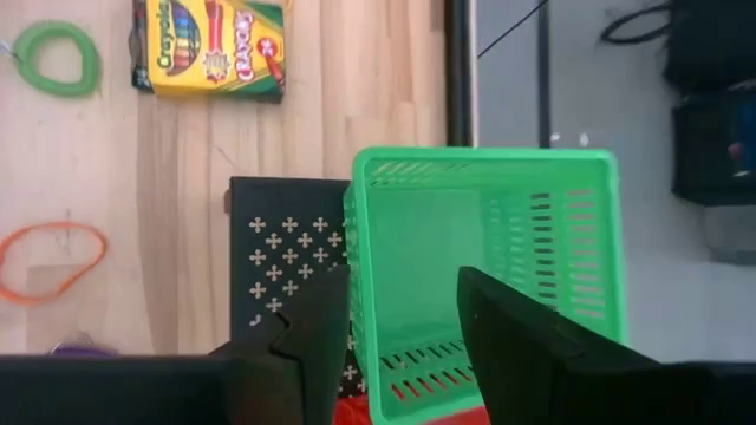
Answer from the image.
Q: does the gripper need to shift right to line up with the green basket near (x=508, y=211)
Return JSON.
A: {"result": true}
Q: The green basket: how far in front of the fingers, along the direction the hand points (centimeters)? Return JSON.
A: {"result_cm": 13.7}
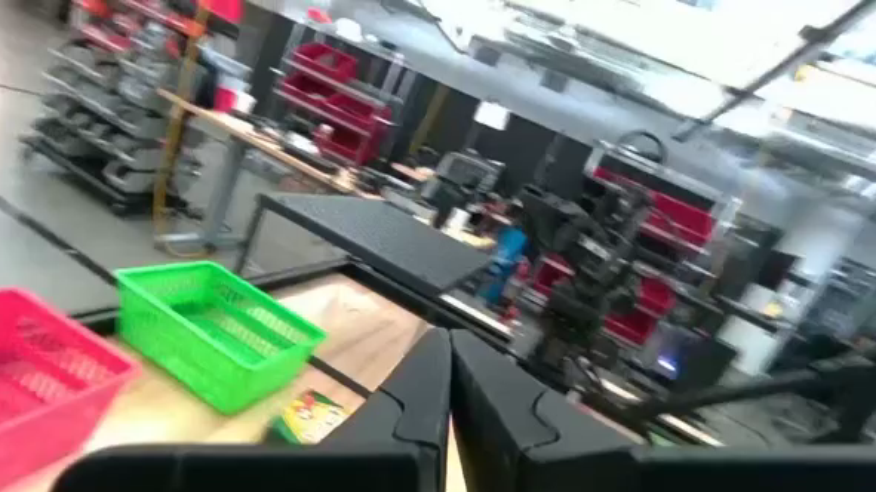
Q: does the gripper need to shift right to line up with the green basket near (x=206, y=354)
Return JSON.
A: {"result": false}
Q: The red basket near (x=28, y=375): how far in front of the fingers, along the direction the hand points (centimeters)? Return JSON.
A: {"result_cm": 16.8}
